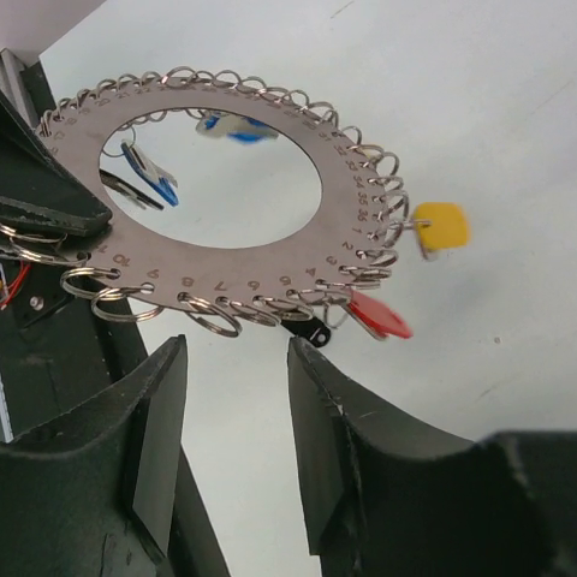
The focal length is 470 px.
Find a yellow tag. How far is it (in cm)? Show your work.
Pixel: (447, 231)
Edges: (437, 203), (445, 248)
Size in pixels = √((445 − 437)² + (248 − 203)²) = 46 px
Real size ≈ 3.6 cm
Depth = focal length × real size ÷ size in pixels = 470 × 3.6 ÷ 46 = 36.8 cm
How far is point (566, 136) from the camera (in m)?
0.342
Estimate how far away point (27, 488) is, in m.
0.045
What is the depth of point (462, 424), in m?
0.316
